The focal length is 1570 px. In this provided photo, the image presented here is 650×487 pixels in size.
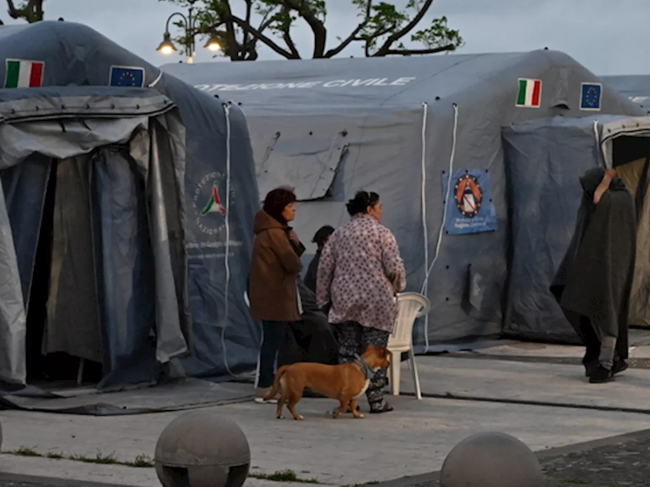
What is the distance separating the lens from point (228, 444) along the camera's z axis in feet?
23.7

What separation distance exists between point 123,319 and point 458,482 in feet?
18.4

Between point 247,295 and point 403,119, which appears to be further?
point 403,119

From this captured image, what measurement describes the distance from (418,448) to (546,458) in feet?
2.67

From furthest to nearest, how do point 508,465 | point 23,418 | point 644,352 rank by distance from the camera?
point 644,352 → point 23,418 → point 508,465

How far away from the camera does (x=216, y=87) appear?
17922mm

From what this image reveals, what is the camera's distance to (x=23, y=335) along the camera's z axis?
10.9m

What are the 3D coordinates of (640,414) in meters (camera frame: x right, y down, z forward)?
(2.15, 1.17, 10.73)

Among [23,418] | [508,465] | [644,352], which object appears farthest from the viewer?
[644,352]

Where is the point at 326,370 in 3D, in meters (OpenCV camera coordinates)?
(0.01, 0.82, 10.19)

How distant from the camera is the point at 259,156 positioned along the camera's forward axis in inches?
628

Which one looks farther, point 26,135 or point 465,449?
point 26,135

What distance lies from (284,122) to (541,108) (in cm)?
277

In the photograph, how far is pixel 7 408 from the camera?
10.8 m

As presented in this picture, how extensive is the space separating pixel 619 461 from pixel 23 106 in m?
4.88

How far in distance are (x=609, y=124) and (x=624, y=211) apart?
3109 millimetres

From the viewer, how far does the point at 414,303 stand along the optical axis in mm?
11650

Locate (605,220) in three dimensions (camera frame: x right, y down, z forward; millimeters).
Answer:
(2239, -181, 12580)

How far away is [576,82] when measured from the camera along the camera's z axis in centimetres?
1697

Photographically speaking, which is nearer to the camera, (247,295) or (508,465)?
(508,465)

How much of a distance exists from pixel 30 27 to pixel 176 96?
1.35 metres

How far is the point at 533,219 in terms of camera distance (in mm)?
16009

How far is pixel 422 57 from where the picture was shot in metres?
17.4
